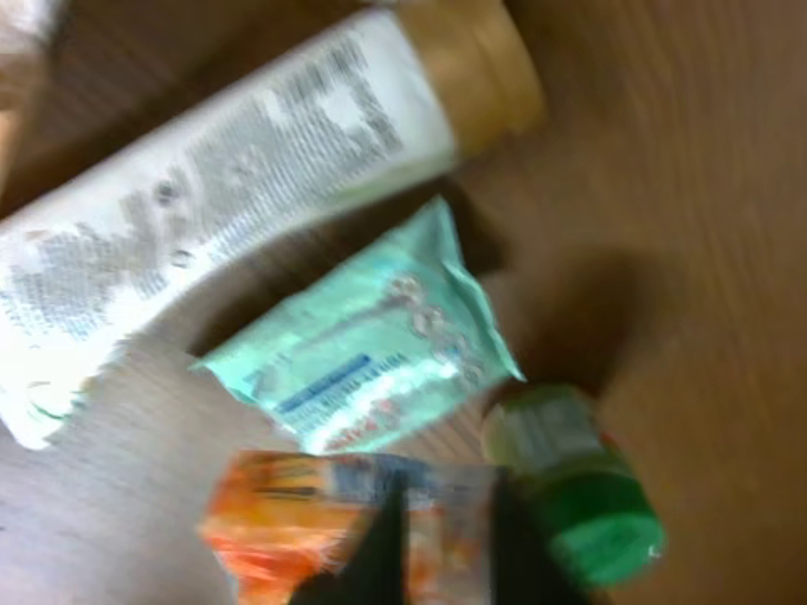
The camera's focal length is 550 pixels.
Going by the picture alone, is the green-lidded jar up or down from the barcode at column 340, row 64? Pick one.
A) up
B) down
B) down
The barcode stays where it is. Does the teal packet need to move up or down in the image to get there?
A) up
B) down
A) up
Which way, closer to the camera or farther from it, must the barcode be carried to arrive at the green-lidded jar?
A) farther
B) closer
A) farther
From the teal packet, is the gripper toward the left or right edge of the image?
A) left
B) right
B) right
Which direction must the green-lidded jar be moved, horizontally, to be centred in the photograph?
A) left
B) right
A) left
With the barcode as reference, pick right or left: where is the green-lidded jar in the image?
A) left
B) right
B) right
